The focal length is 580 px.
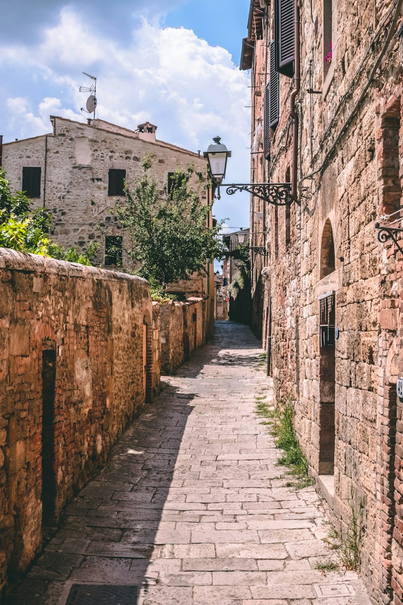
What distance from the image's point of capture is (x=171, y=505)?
236 inches

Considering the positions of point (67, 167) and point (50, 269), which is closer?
point (50, 269)

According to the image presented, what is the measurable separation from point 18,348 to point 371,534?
9.47 ft

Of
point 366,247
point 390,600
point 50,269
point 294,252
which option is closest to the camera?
point 390,600

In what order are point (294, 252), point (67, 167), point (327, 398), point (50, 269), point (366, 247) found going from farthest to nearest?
point (67, 167), point (294, 252), point (327, 398), point (50, 269), point (366, 247)

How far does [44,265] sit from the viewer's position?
16.5 feet

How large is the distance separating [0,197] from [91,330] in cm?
643

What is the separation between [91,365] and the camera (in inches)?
268

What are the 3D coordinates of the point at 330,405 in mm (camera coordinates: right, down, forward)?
(1393, 1108, 6214)

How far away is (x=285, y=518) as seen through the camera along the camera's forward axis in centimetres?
560

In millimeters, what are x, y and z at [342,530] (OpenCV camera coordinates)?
(1194, 1929, 4876)

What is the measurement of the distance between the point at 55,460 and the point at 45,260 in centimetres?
183

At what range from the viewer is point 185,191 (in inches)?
820

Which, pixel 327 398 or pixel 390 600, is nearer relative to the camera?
pixel 390 600

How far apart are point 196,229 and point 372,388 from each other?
1600cm

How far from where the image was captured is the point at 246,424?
9.69 metres

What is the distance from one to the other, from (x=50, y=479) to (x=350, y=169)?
381 centimetres

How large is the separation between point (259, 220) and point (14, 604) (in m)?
23.0

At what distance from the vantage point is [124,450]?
8013mm

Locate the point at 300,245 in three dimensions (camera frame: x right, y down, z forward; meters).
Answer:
(1.38, -0.80, 8.09)

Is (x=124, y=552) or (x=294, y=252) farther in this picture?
(x=294, y=252)

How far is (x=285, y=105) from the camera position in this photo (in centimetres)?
963

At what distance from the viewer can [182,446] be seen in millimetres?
8284
